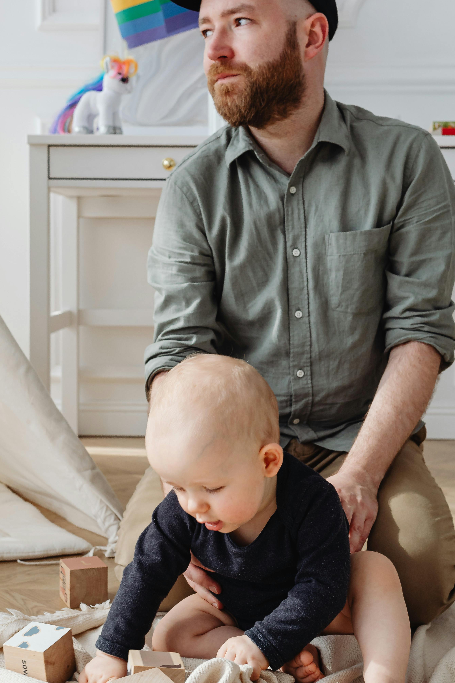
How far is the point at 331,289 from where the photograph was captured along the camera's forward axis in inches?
50.7

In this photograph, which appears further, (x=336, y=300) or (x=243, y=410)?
(x=336, y=300)

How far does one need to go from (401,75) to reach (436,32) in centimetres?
15

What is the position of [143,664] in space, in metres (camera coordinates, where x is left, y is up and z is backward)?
(0.09, -0.33, -0.89)

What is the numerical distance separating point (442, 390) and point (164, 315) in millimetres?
1348

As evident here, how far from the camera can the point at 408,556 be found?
3.70 feet

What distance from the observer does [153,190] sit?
2.07 metres

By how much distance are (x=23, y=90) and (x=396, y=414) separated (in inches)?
65.0

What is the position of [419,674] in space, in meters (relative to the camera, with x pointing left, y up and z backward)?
(-0.22, -0.39, -1.01)

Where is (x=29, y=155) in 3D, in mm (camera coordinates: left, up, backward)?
(442, 415, -1919)

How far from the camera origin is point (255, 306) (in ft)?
4.29

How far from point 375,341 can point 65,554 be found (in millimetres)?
651

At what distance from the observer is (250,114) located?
1283 millimetres

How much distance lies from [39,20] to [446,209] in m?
1.52

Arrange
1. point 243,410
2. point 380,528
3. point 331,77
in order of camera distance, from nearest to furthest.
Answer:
point 243,410, point 380,528, point 331,77

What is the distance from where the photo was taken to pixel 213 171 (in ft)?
4.38

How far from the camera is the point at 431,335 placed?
125 cm

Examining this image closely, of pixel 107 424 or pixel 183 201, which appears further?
pixel 107 424

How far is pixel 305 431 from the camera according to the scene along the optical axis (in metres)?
1.30

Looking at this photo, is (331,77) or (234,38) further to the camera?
(331,77)

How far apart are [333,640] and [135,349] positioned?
1479 millimetres

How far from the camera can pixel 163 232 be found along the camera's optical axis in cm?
134

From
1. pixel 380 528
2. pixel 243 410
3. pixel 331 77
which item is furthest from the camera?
pixel 331 77
